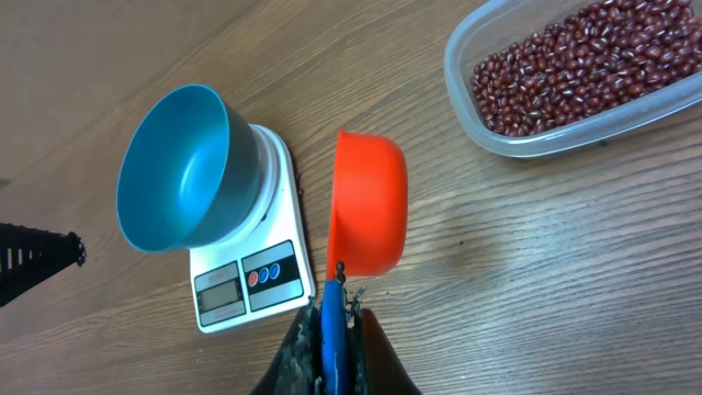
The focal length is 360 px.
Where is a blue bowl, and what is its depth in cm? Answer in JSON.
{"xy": [189, 181], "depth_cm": 41.2}
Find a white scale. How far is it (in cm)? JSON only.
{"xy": [252, 281], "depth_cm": 35.9}
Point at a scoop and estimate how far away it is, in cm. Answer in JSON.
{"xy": [376, 207], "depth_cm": 13.6}
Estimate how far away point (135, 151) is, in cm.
38.3
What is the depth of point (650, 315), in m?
0.22
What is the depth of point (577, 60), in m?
0.23
